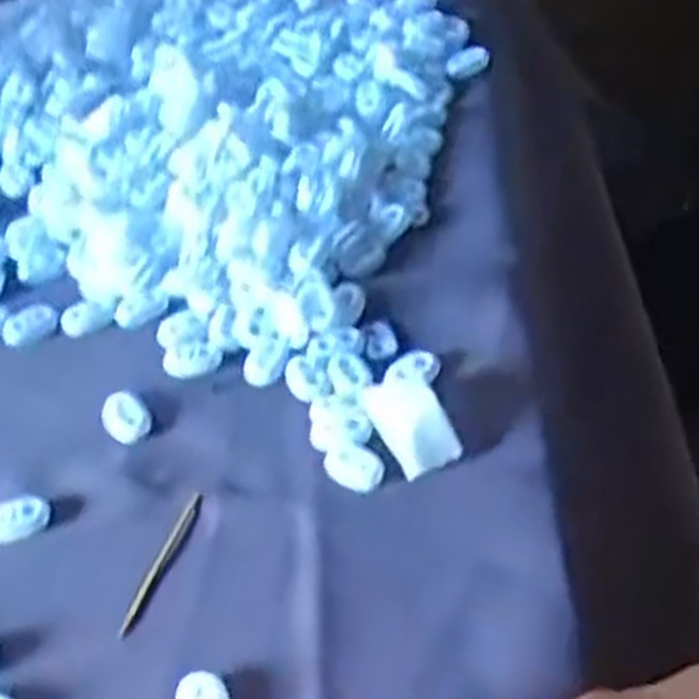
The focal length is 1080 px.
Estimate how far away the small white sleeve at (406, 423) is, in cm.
39.3
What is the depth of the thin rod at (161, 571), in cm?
37.1
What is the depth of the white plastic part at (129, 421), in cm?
41.4
